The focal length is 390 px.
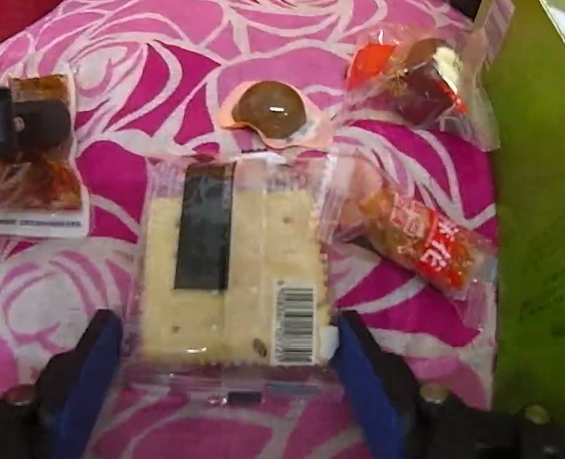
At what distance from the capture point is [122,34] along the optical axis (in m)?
0.182

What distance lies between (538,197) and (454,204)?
0.123 feet

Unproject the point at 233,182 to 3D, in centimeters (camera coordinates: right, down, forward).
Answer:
(-1.6, -1.5, 12.3)

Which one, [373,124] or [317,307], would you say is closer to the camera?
[317,307]

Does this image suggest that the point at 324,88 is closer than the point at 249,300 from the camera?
No

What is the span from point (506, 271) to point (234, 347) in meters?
0.099

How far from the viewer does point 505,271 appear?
0.407ft

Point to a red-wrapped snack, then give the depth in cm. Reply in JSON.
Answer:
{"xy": [424, 233], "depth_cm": 10.7}

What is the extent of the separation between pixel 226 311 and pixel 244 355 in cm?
1.3

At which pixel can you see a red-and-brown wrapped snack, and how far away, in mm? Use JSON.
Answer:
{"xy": [411, 76], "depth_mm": 137}

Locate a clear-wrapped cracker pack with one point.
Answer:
(235, 258)

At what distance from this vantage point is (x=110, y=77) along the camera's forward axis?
0.541ft

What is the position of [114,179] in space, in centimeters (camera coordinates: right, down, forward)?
(-6.5, -1.9, 13.9)

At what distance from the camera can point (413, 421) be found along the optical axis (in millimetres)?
69

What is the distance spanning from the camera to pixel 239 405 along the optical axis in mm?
104

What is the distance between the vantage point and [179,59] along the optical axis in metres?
0.171

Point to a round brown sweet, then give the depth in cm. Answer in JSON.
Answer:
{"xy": [273, 114], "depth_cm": 14.5}

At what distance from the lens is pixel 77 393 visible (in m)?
0.070

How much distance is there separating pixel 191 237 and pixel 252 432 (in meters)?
0.061

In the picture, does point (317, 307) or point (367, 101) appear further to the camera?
point (367, 101)

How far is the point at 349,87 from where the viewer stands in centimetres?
16.2
